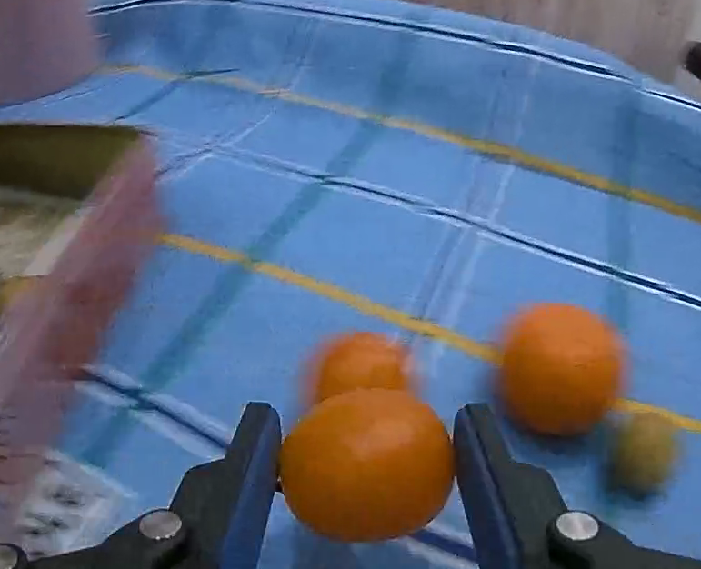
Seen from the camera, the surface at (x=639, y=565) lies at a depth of 2.6 in.
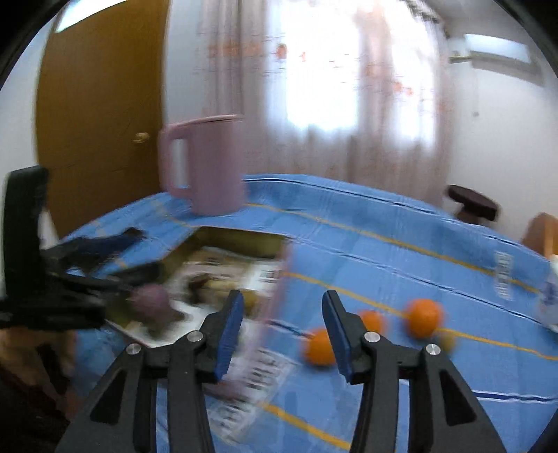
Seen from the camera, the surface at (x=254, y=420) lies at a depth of 4.8 in.
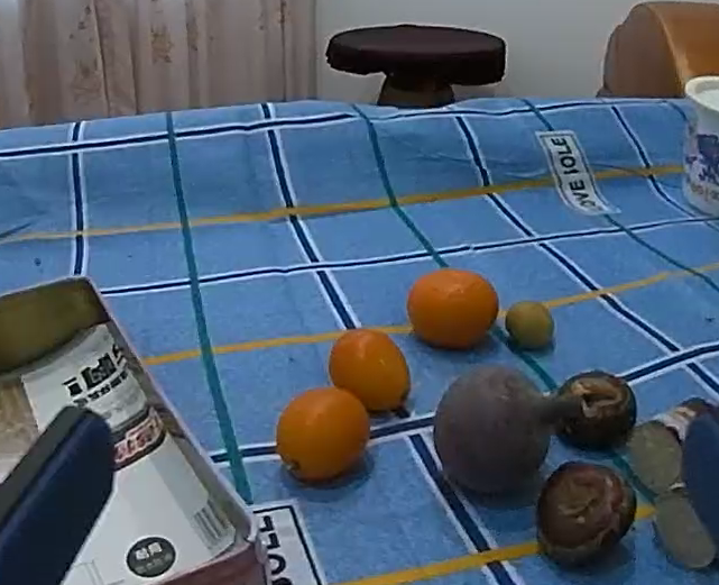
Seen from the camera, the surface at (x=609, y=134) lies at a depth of 22.1 in.
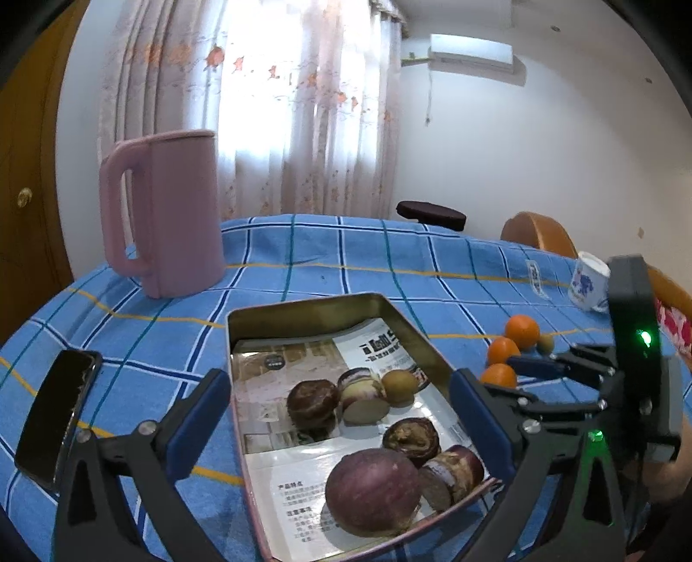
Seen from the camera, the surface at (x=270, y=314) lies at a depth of 9.1 in.
